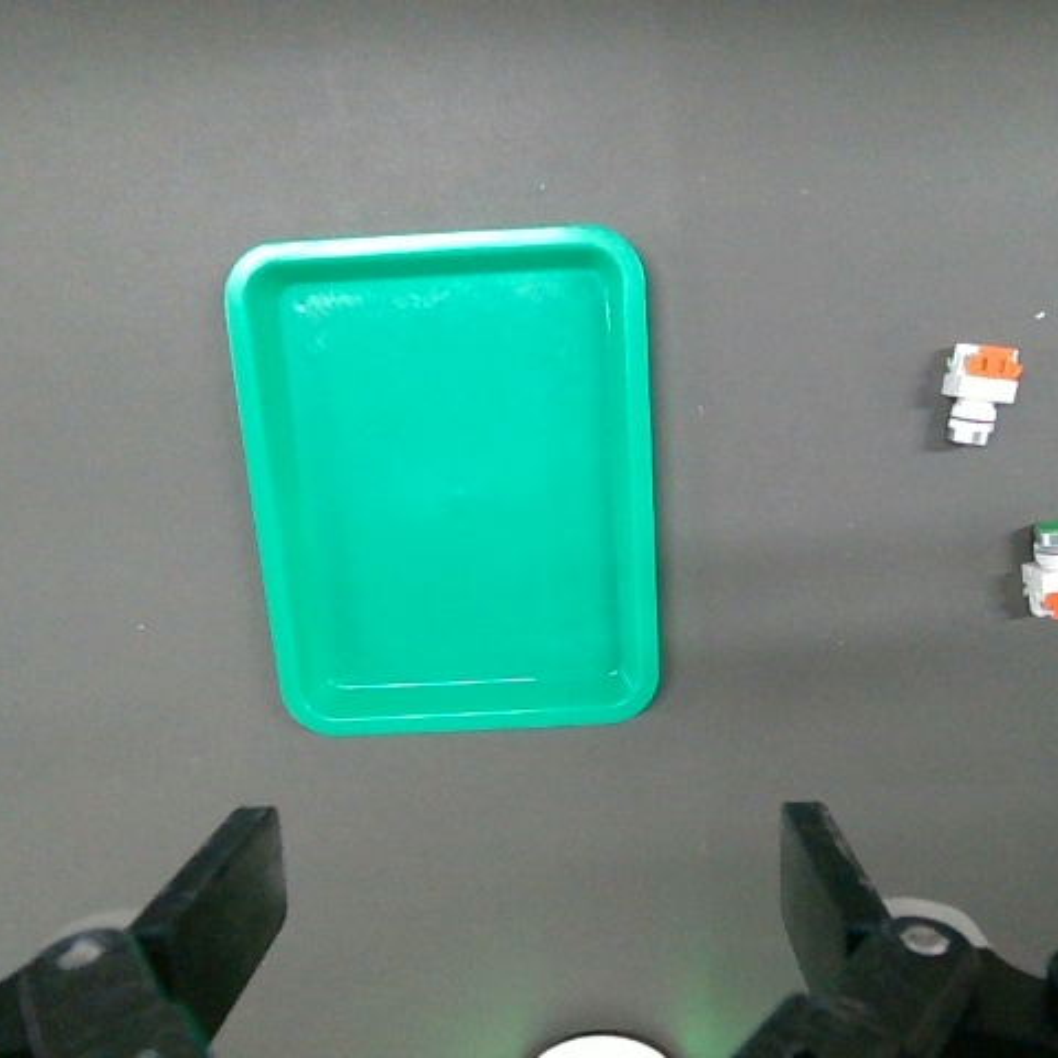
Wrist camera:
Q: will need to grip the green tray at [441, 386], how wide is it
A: Somewhere near 0.260 m.
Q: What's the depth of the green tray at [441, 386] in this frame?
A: About 0.569 m.
